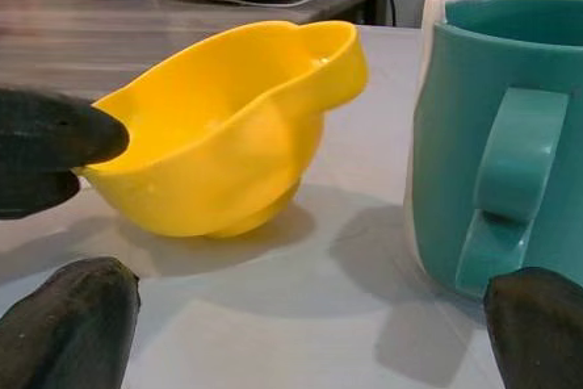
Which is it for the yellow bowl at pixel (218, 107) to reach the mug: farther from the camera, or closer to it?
Closer

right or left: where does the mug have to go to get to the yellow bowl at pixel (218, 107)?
Left

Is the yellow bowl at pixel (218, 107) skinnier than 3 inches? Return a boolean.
False

